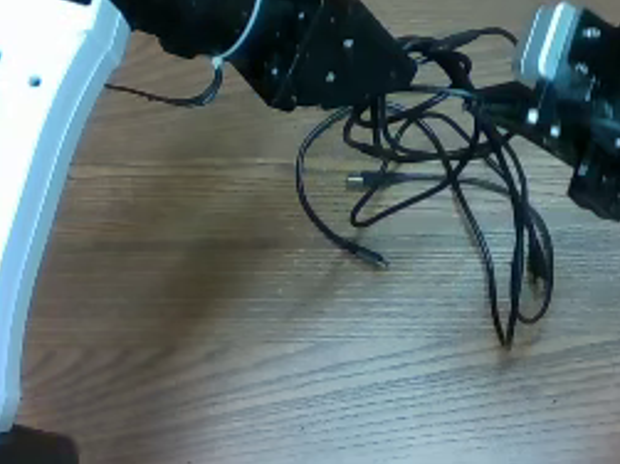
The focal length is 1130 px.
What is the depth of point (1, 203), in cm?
42.6
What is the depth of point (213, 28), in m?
0.55
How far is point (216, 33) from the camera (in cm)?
55.6
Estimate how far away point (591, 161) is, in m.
0.61
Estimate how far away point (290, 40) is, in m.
0.56
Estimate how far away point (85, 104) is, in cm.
46.9
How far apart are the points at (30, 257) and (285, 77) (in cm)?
16.2
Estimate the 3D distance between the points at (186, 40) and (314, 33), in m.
0.06
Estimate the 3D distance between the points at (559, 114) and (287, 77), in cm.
16.3
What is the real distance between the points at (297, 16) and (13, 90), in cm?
17.1
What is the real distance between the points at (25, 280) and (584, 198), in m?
0.30
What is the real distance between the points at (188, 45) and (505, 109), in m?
0.20
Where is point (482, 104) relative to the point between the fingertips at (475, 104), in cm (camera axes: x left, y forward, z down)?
-0.3, -1.5, 0.1
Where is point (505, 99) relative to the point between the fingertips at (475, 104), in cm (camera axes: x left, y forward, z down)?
-1.6, -2.2, -0.1
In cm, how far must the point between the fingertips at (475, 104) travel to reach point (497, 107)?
2.8
